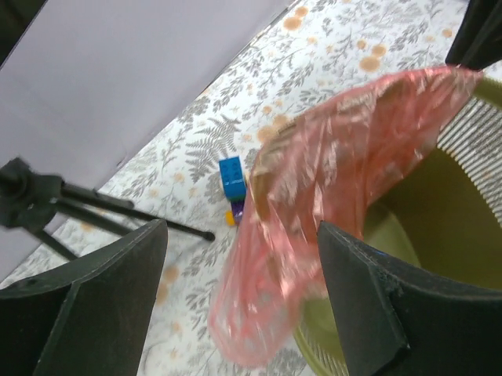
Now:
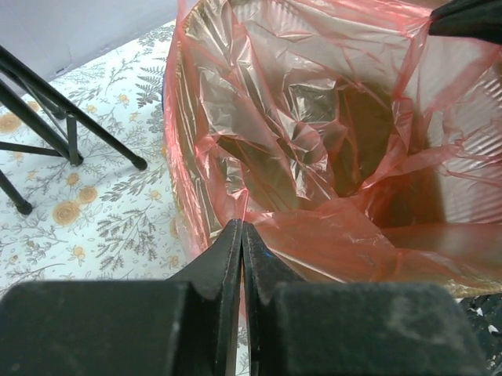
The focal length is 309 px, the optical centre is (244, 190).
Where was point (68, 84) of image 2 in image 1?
[129, 175]
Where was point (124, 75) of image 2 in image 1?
[173, 155]
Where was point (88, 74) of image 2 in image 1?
[143, 162]
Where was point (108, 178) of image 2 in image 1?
[184, 255]
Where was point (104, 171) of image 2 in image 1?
[179, 249]
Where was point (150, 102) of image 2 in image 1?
[203, 175]
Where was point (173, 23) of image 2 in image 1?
[204, 94]
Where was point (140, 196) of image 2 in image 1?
[216, 266]
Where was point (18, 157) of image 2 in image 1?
hidden
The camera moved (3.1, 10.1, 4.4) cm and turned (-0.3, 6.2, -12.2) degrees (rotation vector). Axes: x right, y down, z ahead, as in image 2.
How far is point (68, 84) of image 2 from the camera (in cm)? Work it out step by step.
Match in image 1: (129, 175)
Lens distortion: small
Without the rotation = (129, 175) rotated by (0.3, -6.2, 12.2) degrees = (96, 144)
Shift in y = 144 - 84 = 60 px
Pixels from centre = 144 - 190 = -46 px
Depth = (focal length × move down - pixels from centre × move ahead) / shift = (309 × 10.1 - (-46) × 4.4) / 60 = (3120.9 - (-202.4)) / 60 = 3323.3 / 60 = 55.4 cm
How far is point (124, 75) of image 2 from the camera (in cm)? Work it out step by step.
Match in image 1: (173, 155)
Lens distortion: small
Without the rotation = (173, 155) rotated by (0.3, -6.2, 12.2) degrees = (147, 134)
Shift in y = 134 - 75 = 59 px
Pixels from centre = 134 - 190 = -56 px
Depth = (focal length × move down - pixels from centre × move ahead) / shift = (309 × 10.1 - (-56) × 4.4) / 59 = (3120.9 - (-246.4)) / 59 = 3367.3 / 59 = 57.1 cm
